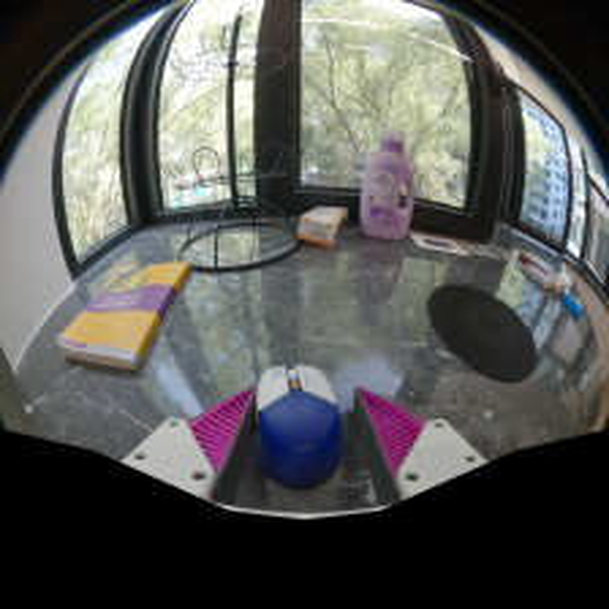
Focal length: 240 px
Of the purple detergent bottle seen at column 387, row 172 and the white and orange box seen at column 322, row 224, the purple detergent bottle is taller.
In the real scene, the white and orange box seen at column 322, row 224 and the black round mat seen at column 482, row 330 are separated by 344 mm, point to point.
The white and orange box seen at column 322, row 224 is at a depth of 448 mm.
